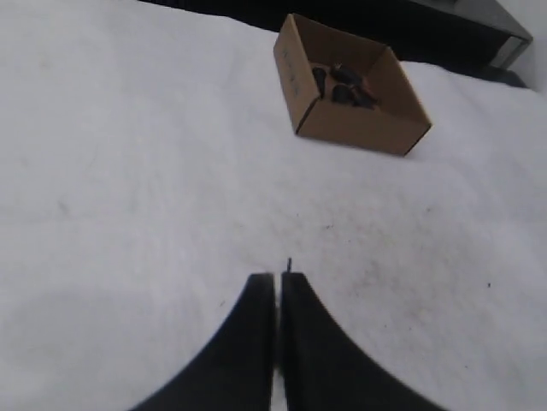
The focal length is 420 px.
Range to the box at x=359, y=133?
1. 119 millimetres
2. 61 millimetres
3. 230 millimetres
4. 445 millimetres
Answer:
4
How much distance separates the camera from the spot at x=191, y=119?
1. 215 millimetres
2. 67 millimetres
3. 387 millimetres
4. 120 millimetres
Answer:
3
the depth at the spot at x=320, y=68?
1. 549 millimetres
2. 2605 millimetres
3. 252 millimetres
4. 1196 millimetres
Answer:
1
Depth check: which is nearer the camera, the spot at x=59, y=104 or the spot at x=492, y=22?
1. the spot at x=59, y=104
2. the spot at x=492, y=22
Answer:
1
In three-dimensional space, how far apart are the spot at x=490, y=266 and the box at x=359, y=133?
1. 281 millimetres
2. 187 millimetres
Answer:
2
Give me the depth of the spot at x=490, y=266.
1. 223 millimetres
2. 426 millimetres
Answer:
2
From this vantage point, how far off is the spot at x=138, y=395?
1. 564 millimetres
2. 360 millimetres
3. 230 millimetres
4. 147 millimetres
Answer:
3
